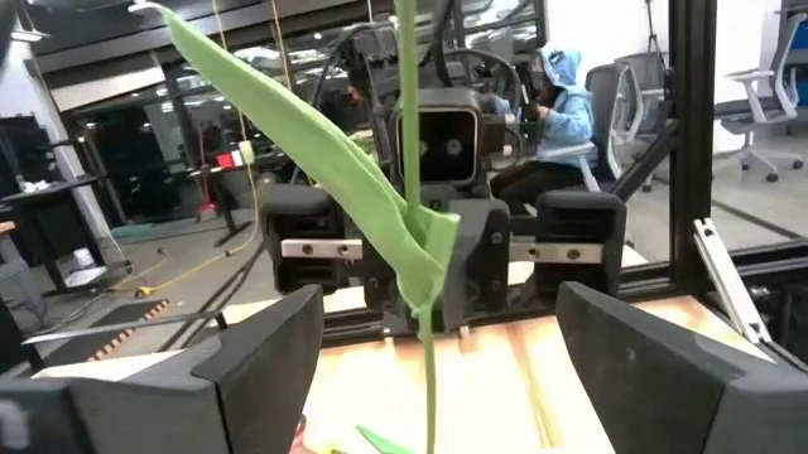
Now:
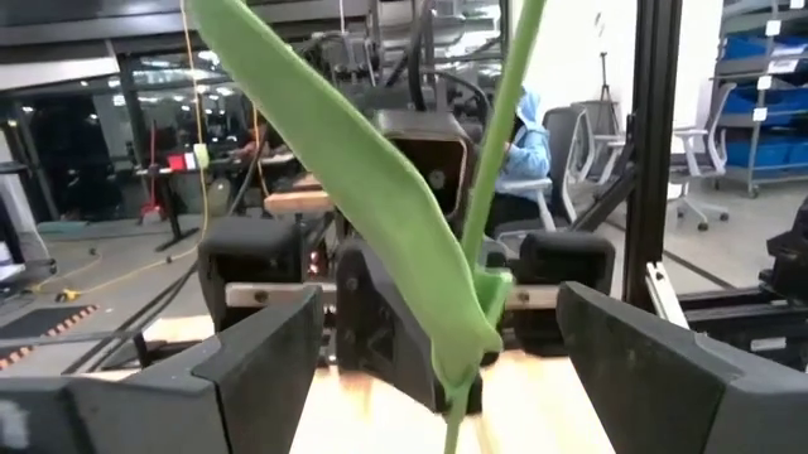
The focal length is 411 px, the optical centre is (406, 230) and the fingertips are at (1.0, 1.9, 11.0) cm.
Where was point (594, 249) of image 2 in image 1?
[603, 205]
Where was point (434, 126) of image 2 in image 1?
[450, 100]
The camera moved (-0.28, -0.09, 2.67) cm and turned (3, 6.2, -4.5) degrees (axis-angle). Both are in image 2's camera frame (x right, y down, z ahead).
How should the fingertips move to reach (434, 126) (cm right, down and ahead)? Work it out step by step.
Same point in image 1: (450, 100)
Lens distortion: small, but the point shifts too little to triangulate reliably
Estimated depth ~ 19.0 cm
Right of the camera = (x - centre x) * depth / focal length = (434 - 406) * 19.0 / 411 = 1.3 cm
Down from the camera = (y - centre y) * depth / focal length = (126 - 230) * 19.0 / 411 = -4.8 cm
Offset = (right, down, depth) - fingertips = (1.3, -4.8, 19.0) - (1.0, 1.9, 11.0) = (0.3, -6.7, 8.0) cm
Is that point where the fingertips would close? no
